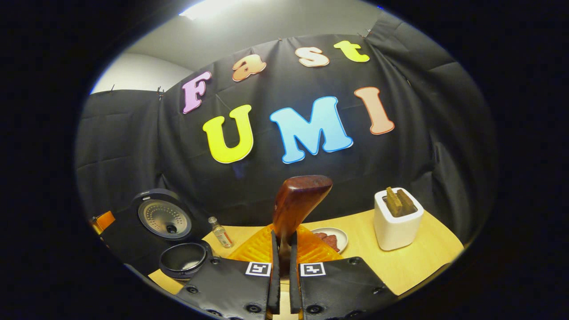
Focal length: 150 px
Operator: Any idea how far pixel <329, 225> is from pixel <268, 139>, in millimeters? Leave out the unit.
Robot: 558
Operator: Any idea how far pixel <346, 163> is from pixel <251, 80>, in millimeters? Leave out the unit.
Robot: 755
Operator: Any idea how far pixel <166, 172> is from pixel <238, 234>, in millimeters? Leave out the unit.
Robot: 794
Operator: How much distance separates the camera from pixel <329, 225>, in millimeters? Leave out the unit.
Robot: 567
Operator: Say whether pixel <238, 234> is located less than 300 millimeters from the camera that shot this.
Robot: No.
